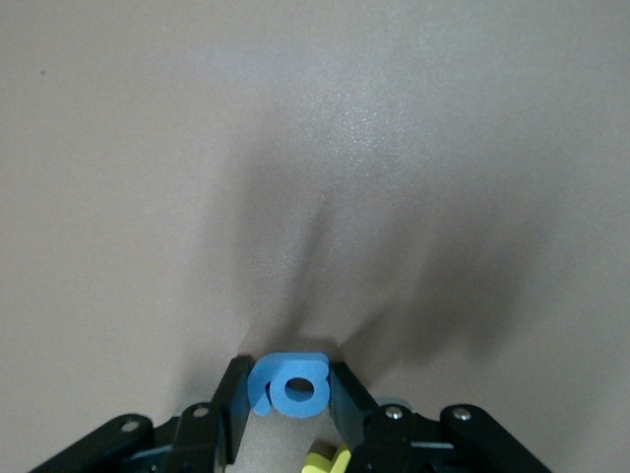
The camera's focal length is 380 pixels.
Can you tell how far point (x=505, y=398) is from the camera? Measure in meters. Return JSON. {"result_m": 0.141}
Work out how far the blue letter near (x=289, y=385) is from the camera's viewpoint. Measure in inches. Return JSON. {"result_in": 5.9}
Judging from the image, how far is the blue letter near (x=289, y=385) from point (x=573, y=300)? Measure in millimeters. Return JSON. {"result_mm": 109}
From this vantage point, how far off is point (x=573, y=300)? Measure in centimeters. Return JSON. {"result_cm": 13.4}
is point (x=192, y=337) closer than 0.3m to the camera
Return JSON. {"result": true}
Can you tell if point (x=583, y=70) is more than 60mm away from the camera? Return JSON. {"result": true}
